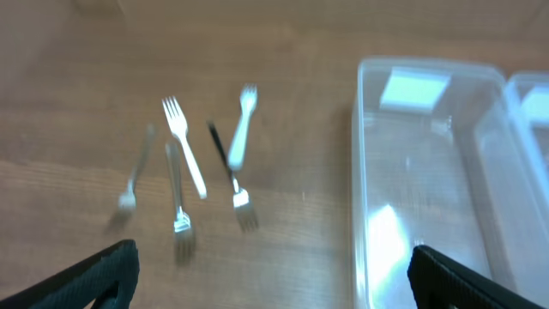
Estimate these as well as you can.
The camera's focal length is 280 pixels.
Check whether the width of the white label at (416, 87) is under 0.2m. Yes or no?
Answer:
yes
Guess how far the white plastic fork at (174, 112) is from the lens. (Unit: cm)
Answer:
Somewhere near 46.1cm.
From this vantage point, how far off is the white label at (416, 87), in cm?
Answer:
It's 39.9cm away.
